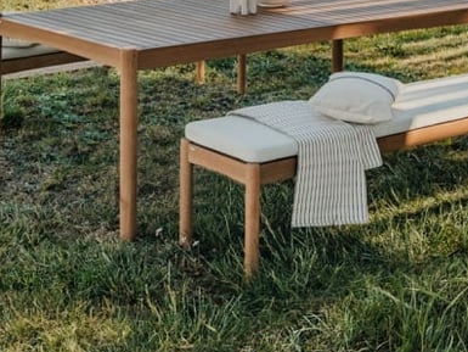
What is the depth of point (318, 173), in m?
2.445
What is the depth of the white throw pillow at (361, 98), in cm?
252.1
